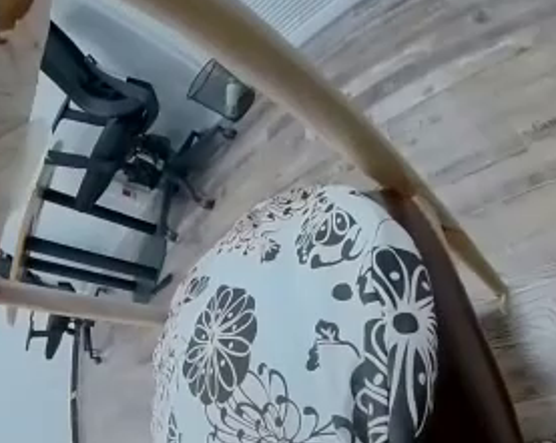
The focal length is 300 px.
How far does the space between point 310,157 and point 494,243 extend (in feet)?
2.275

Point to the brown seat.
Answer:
[472, 379]

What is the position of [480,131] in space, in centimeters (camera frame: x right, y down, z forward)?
(44.1, -23.7, 61.9)

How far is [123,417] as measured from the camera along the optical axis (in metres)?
1.816

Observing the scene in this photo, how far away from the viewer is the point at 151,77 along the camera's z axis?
1698mm

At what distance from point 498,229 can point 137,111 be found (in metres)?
1.402

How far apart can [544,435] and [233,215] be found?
125.5cm

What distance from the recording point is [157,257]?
6.226 ft

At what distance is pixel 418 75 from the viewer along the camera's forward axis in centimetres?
85.1

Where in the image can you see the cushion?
[269, 347]

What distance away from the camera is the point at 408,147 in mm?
765

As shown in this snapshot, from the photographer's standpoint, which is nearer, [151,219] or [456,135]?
[456,135]

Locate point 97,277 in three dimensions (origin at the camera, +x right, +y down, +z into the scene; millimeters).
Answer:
(-1193, 301, 1999)

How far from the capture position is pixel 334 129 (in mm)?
173

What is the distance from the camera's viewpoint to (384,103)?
905mm

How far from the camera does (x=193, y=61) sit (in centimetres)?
163.9

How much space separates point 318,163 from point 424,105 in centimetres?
37.4

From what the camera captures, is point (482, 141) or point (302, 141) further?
point (302, 141)

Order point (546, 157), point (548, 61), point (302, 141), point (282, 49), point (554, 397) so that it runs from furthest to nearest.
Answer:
point (302, 141) > point (548, 61) > point (546, 157) > point (554, 397) > point (282, 49)
